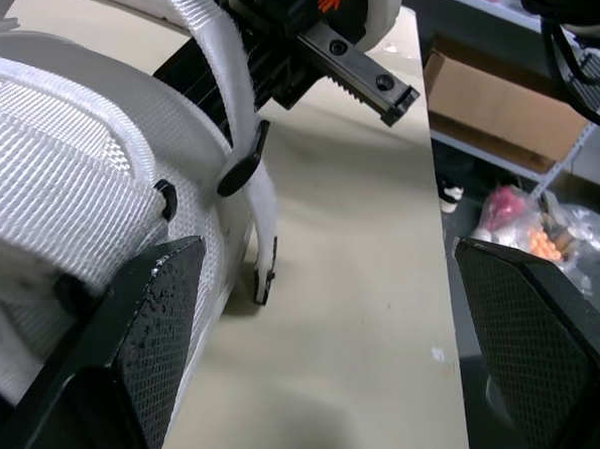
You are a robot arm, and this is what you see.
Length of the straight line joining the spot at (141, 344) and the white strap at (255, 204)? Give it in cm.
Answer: approximately 6.2 centimetres
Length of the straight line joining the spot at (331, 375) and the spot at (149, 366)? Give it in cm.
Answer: approximately 8.7 centimetres
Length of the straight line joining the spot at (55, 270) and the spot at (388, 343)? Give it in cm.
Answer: approximately 12.3 centimetres
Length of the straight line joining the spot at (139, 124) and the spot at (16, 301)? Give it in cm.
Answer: approximately 4.9 centimetres
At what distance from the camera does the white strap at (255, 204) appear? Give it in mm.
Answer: approximately 117 millimetres
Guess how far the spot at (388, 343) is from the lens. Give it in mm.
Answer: approximately 155 millimetres
